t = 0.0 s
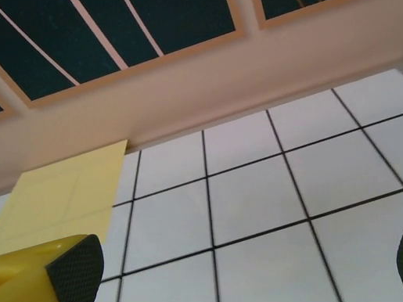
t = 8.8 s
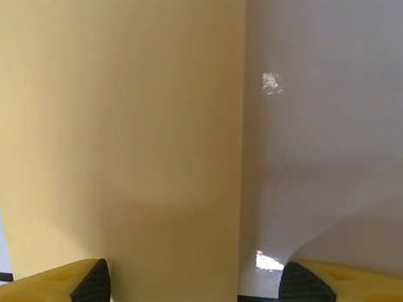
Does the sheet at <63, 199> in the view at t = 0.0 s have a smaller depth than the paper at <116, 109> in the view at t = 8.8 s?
no

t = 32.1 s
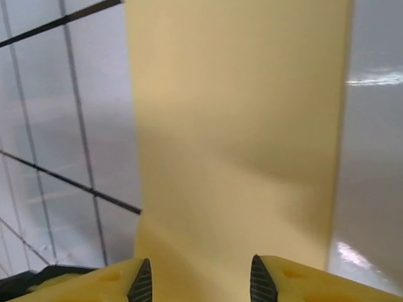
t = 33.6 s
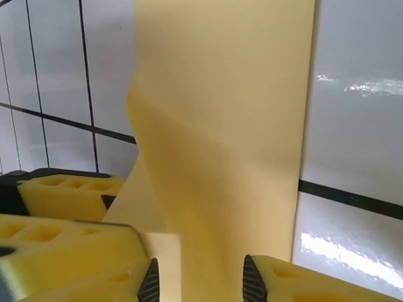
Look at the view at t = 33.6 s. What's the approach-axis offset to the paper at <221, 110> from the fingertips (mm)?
57 mm

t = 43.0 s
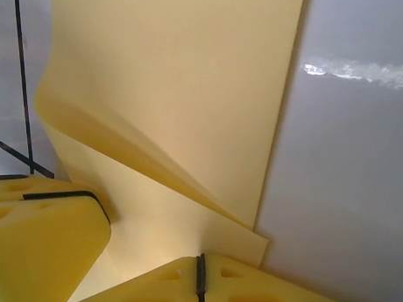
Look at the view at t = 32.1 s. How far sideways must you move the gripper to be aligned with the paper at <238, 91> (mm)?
right: 12 mm

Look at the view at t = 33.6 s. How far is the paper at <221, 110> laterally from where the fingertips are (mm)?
right: 8 mm

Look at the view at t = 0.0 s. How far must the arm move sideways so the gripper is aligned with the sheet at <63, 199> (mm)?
left: 258 mm

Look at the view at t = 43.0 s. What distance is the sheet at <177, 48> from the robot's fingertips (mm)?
60 mm

